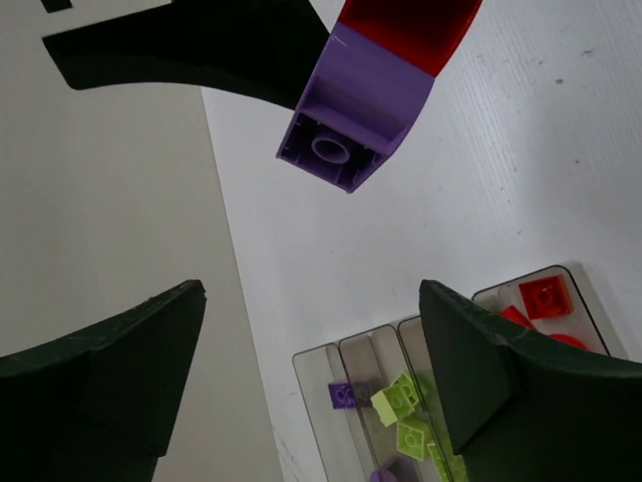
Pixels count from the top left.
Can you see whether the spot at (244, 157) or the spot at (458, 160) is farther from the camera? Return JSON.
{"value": "spot at (244, 157)"}
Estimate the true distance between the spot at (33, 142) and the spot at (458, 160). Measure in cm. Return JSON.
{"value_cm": 49.3}
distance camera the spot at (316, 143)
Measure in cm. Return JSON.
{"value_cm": 13.2}
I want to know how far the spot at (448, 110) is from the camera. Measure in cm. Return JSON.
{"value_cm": 39.7}
